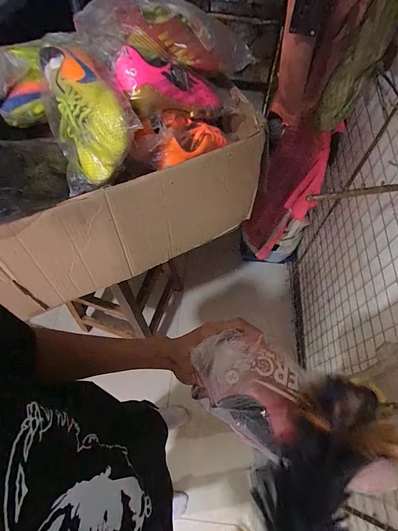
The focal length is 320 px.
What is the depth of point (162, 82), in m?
0.582
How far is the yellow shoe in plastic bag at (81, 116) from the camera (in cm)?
57.2
